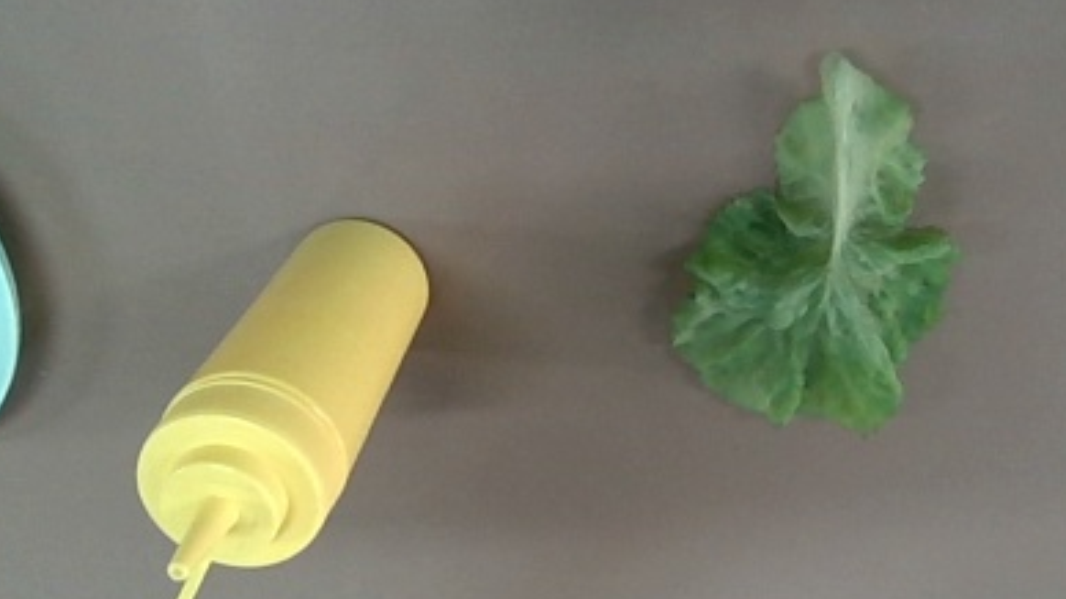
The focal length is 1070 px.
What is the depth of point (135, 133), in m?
0.454
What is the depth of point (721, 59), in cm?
43.1
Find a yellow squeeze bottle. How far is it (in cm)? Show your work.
Position in the image: (245, 462)
Edge pixels: (146, 440), (304, 545)
Size in the image = sqrt((304 - 146)**2 + (545 - 440)**2) = 190 px
Real size ~ 5.9 cm
Depth = focal length * real size / size in the image = 1070 * 5.9 / 190 = 33.2 cm
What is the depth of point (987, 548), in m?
0.541
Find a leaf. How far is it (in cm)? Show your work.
Position in the image: (820, 284)
Edge pixels: (752, 407), (911, 124)
Size in the image = sqrt((911 - 752)**2 + (407 - 124)**2) = 325 px
Real size ~ 14.4 cm
Depth = focal length * real size / size in the image = 1070 * 14.4 / 325 = 47.4 cm
